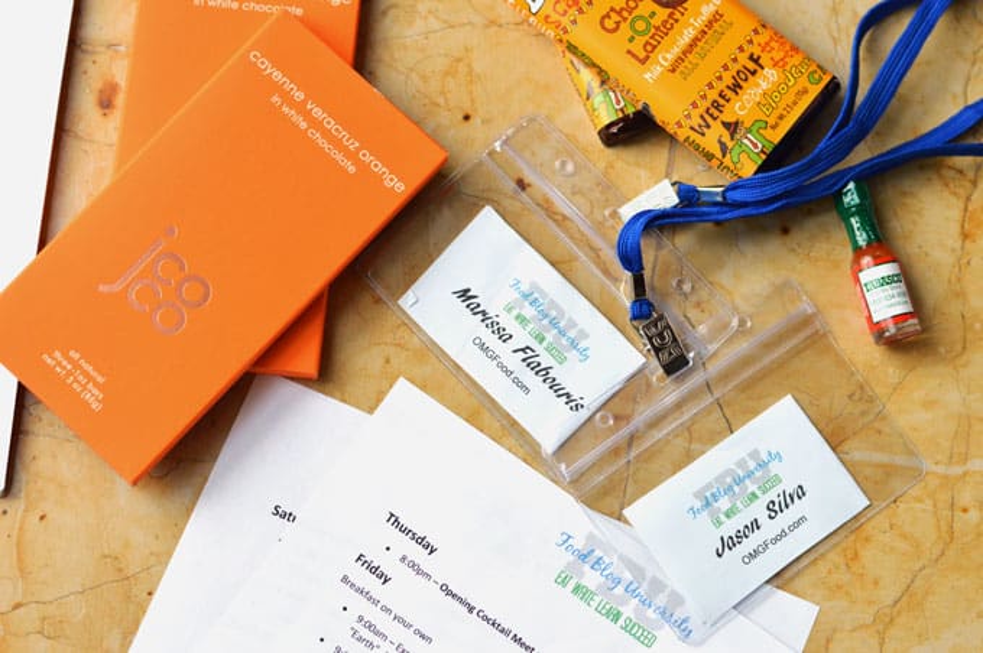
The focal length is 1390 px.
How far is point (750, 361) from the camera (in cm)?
52.9
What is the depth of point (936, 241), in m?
0.53
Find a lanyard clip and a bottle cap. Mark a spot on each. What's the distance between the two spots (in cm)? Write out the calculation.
Lanyard clip: at (658, 334), depth ≈ 52.2 cm
Bottle cap: at (857, 214), depth ≈ 51.7 cm
Gap across the image ≈ 8.6 cm
Depth gap = 52.2 − 51.7 = 0.5 cm
Distance = √(gap across the image² + depth gap²) = √(8.6² + 0.5²) = 8.6 cm
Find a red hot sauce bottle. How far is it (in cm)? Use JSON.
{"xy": [876, 270], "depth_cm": 51.3}
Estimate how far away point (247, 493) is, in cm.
53.3
